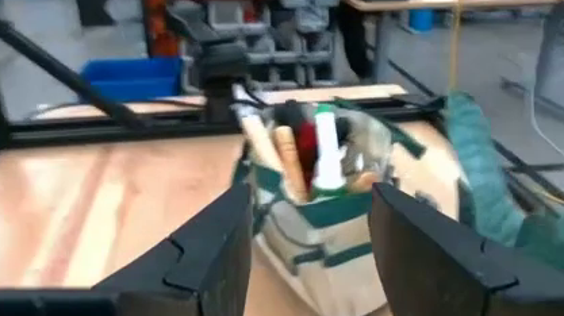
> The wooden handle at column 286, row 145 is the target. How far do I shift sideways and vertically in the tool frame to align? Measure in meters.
0.007 meters right, then 0.106 meters down
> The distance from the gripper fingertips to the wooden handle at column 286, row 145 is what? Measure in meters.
approx. 0.305 meters
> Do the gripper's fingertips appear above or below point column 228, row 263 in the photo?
above
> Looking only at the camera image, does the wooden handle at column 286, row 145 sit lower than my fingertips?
no
